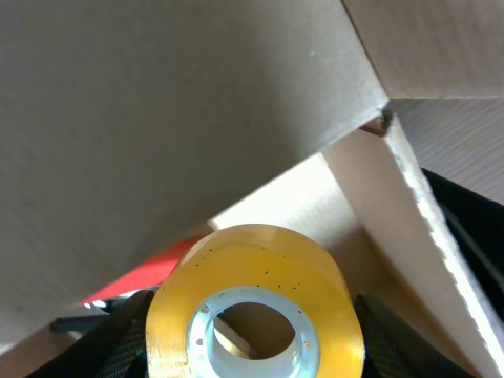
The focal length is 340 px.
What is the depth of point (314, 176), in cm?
18.5
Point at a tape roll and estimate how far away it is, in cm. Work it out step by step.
Pixel: (254, 264)
Edges: (153, 300), (351, 301)
Apparent size = √((351 - 153)² + (301 - 300)²) = 198 px
Real size ≈ 4.5 cm
Depth = focal length · real size / apparent size = 340 · 4.5 / 198 = 7.7 cm
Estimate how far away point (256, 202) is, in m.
0.186
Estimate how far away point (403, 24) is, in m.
0.059
